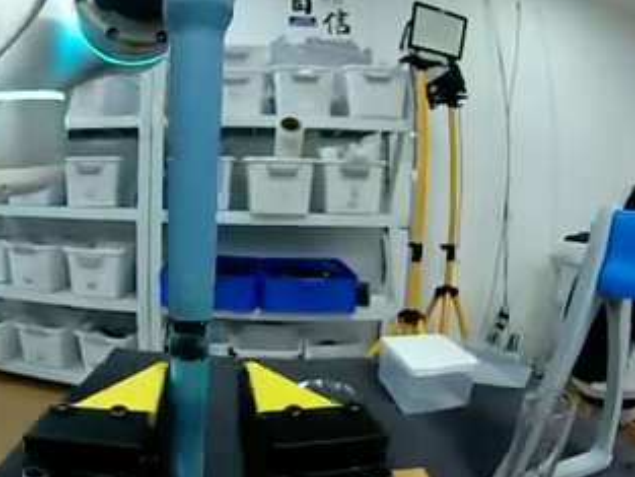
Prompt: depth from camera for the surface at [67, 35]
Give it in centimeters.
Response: About 27.3 cm

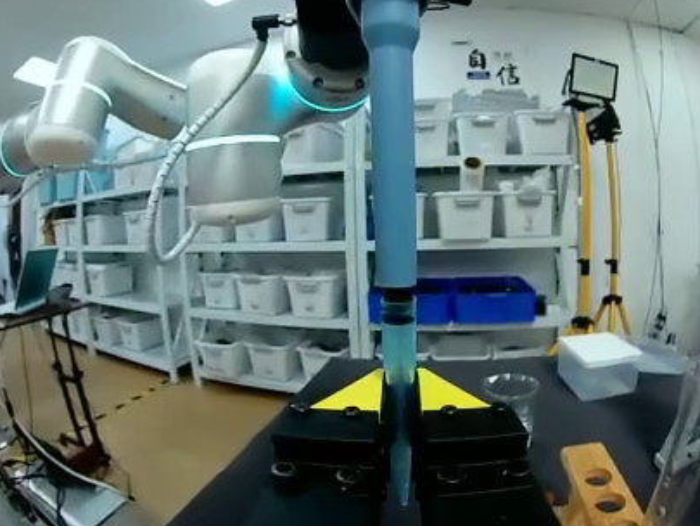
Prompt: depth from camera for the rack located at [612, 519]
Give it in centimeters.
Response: About 13.0 cm

